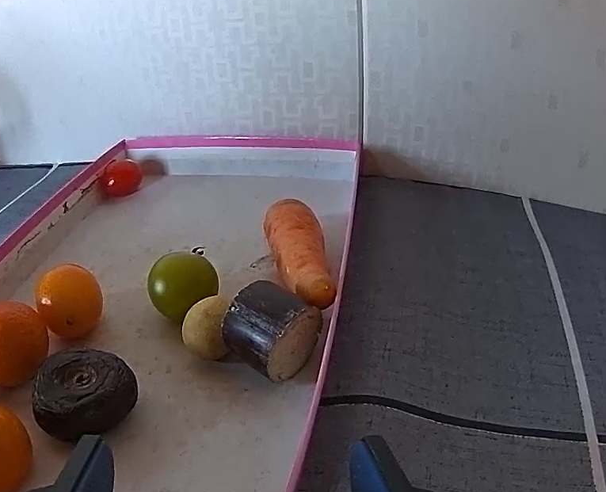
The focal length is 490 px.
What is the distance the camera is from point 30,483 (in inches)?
5.73

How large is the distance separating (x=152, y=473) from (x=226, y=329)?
64mm

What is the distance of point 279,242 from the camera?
24.3 centimetres

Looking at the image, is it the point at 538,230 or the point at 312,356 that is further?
the point at 538,230

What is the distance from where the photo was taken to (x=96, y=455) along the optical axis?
91 millimetres

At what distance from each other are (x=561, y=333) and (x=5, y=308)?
0.264 meters

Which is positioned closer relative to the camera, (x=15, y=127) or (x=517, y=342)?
(x=517, y=342)

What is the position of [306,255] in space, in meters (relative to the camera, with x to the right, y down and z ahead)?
(0.001, 0.004, 0.223)

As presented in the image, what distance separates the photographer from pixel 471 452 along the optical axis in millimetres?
165

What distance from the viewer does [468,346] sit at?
212 millimetres

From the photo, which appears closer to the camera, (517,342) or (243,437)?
(243,437)

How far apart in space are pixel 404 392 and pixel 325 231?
0.126 meters

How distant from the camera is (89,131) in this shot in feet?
1.266

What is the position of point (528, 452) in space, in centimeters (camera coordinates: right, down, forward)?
(9.1, 7.6, 16.3)

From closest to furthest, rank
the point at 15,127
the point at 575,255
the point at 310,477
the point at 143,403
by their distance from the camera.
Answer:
the point at 310,477 < the point at 143,403 < the point at 575,255 < the point at 15,127

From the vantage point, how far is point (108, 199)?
340 millimetres

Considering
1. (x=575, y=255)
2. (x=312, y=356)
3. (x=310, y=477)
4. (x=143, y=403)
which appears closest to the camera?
(x=310, y=477)

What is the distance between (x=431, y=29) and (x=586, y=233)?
169 mm

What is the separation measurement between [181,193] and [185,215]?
0.101 feet

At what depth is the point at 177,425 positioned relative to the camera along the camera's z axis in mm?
175

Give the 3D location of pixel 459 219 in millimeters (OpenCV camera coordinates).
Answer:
(102, -19, 307)

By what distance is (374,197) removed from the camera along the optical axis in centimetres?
32.9

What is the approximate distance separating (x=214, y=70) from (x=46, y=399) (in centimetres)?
26.1
